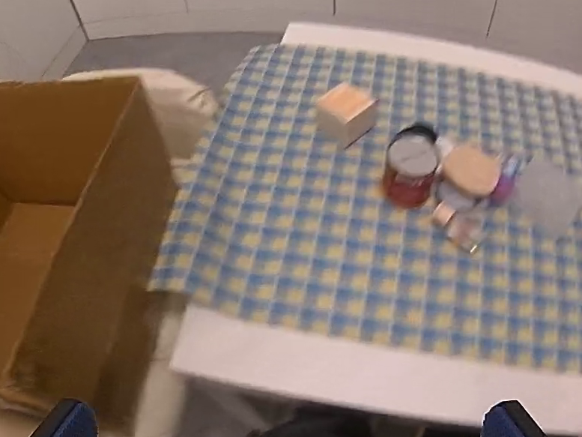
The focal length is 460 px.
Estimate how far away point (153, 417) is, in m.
0.489
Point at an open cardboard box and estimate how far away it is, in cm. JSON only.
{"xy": [7, 231], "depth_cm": 58.0}
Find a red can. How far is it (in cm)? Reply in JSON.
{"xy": [409, 177], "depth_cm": 46.6}
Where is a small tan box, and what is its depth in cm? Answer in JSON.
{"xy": [347, 113], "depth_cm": 52.2}
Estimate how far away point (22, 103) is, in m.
0.408
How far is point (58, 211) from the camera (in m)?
0.584
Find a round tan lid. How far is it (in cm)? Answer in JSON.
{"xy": [471, 172], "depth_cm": 49.6}
